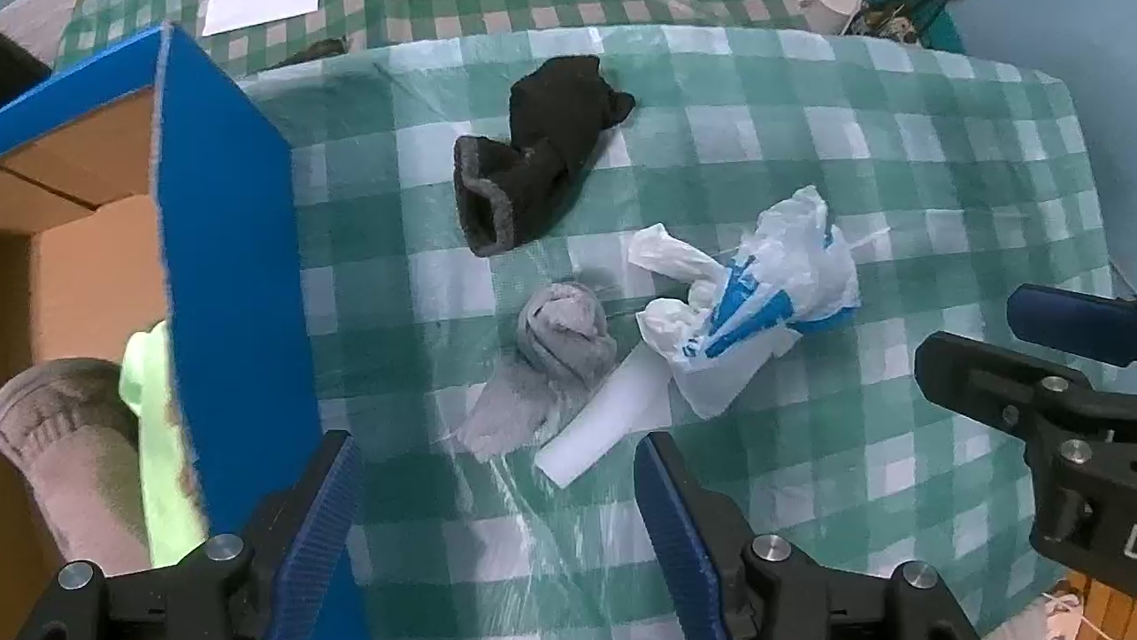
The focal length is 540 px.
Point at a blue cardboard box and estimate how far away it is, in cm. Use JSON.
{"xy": [225, 234], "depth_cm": 16.0}
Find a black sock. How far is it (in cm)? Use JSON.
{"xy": [539, 150], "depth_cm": 19.9}
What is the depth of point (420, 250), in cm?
23.4
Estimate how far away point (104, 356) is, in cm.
23.1
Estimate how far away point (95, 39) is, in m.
0.636
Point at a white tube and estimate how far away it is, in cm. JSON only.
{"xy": [601, 424], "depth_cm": 21.2}
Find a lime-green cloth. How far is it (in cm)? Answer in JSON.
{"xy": [157, 437], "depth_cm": 14.9}
